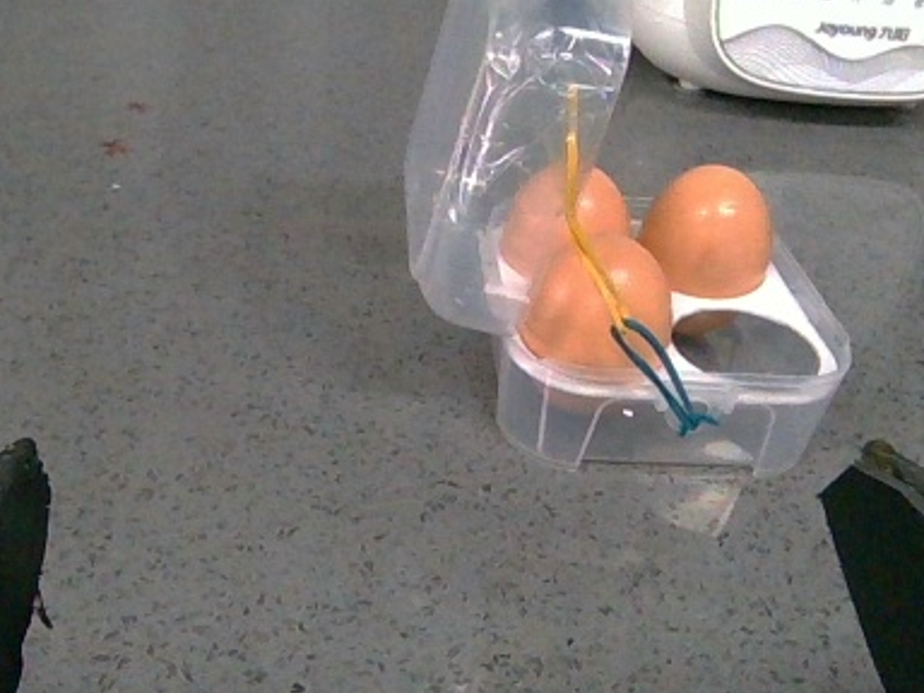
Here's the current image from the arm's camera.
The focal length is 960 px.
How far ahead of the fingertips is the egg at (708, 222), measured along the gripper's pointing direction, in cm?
It's 18.2 centimeters.
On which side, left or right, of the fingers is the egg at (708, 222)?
Right, no doubt.
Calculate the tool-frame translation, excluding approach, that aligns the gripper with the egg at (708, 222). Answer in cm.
It's 10.0 centimeters to the right and 6.3 centimeters down in the gripper's frame.
